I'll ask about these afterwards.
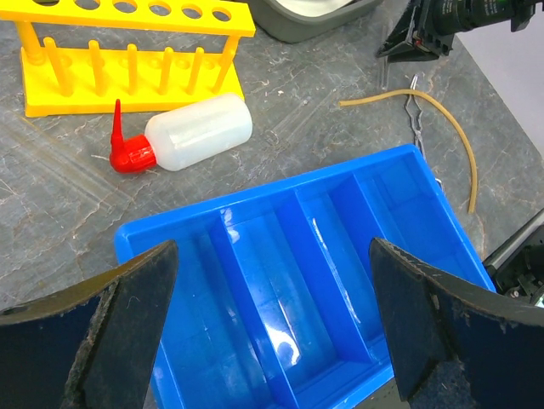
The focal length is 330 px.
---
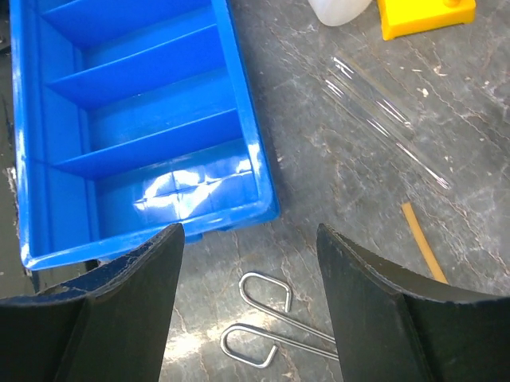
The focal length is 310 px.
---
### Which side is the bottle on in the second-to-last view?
left

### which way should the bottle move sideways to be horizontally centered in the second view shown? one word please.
left

